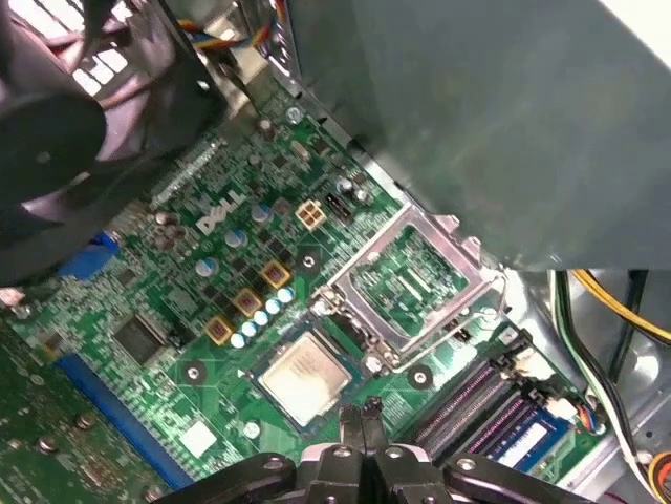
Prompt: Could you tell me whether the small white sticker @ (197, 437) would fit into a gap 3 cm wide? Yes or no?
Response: Yes.

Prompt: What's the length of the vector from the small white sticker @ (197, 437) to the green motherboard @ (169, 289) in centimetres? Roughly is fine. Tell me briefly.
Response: Just about 7 cm.

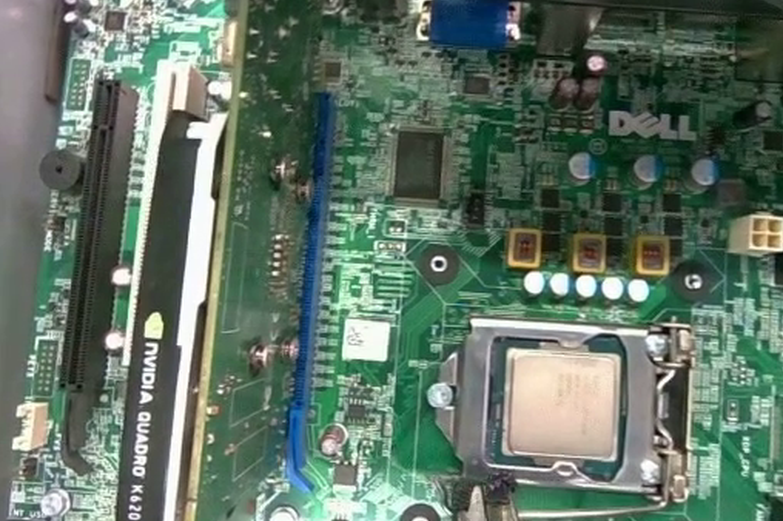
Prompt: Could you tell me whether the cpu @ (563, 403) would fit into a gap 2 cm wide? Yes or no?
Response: No.

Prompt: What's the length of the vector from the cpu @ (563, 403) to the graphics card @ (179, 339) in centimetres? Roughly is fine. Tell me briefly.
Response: Just about 11 cm.

